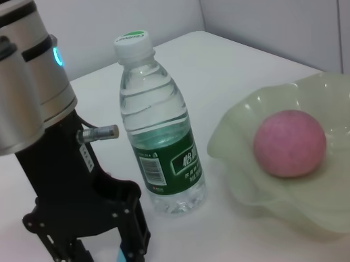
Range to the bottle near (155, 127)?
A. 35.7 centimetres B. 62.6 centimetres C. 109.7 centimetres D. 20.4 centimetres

A.

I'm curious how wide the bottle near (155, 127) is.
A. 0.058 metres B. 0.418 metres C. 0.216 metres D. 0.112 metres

A.

